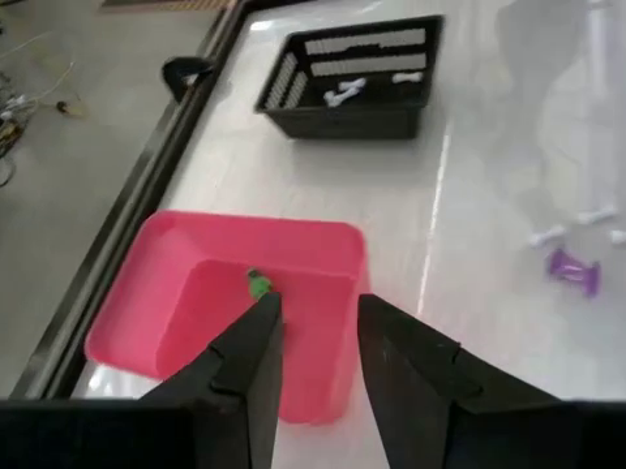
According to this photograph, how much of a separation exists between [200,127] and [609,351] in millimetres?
429

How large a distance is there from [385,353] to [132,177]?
6.307 feet

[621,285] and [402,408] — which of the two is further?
[621,285]

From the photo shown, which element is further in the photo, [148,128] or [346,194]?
[148,128]

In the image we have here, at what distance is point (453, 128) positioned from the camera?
1.239ft

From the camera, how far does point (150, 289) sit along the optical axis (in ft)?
1.108

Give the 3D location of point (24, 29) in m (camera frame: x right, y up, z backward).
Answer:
(-2.237, 1.594, -3.098)

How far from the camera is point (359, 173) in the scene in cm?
38.3

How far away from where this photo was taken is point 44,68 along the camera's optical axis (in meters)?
2.655

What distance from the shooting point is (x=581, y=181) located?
1.046ft

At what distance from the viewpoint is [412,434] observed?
2.88 inches

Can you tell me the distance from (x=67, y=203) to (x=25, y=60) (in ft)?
5.547

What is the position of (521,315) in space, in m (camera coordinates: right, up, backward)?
(0.135, -0.053, -0.283)

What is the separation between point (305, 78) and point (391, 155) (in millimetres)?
143

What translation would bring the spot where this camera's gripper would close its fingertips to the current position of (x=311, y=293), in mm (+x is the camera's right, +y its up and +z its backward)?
(-4, -26, -222)

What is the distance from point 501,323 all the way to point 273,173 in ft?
0.786

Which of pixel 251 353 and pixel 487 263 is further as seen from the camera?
pixel 487 263

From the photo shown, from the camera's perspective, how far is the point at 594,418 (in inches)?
1.49

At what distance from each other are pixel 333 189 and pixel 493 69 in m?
0.185

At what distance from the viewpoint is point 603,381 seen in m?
0.253

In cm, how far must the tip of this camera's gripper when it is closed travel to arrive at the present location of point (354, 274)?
21.6

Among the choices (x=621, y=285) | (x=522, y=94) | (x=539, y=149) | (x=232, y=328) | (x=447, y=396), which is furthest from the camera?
(x=522, y=94)

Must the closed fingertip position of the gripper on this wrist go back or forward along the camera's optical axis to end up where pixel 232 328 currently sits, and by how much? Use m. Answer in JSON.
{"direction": "back", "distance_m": 0.028}

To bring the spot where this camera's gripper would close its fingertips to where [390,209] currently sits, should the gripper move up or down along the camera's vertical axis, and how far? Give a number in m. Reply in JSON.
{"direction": "up", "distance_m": 0.041}

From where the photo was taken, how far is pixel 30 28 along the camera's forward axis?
3.076 metres

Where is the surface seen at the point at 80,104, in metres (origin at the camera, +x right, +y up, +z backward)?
(-1.306, 0.729, -2.272)

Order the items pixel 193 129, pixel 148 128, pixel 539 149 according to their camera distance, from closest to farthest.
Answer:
1. pixel 539 149
2. pixel 193 129
3. pixel 148 128
